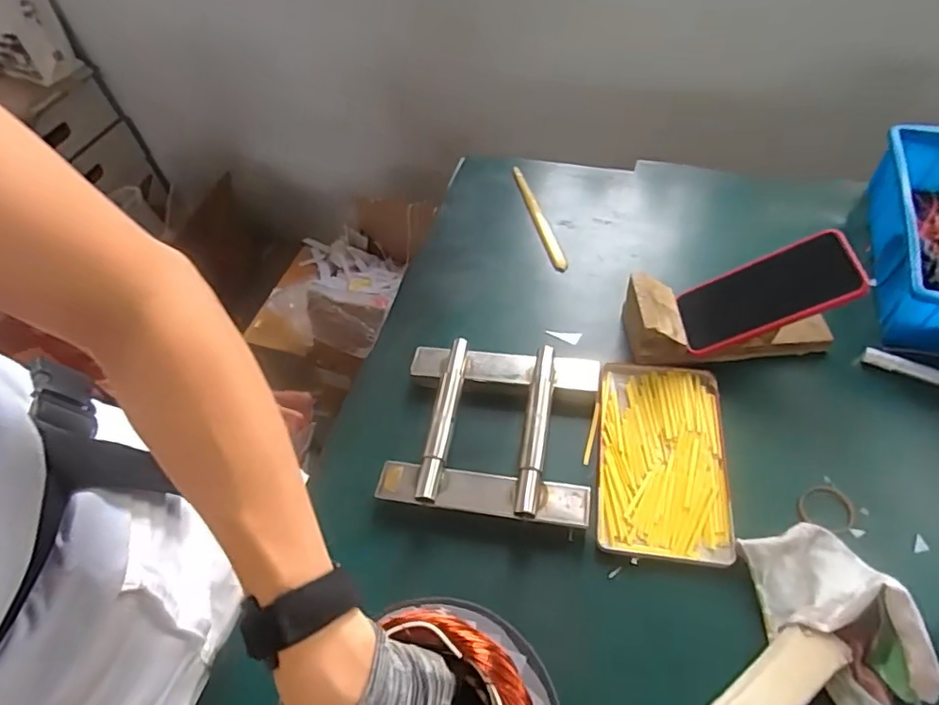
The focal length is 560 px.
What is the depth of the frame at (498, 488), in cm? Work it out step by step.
Endpoints: (382, 467), (591, 498)
Physical size ~ 20.8 cm
Apparent size = sqrt((591 - 382)**2 + (498 - 467)**2) = 211 px
Depth = focal length * physical size / apparent size = 560 * 20.8 / 211 = 55.2 cm
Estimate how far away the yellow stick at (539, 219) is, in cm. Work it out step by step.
Endpoints: (513, 167), (564, 272)
Physical size ~ 15.8 cm
Apparent size = sqrt((564 - 513)**2 + (272 - 167)**2) = 117 px
Depth = focal length * physical size / apparent size = 560 * 15.8 / 117 = 75.6 cm
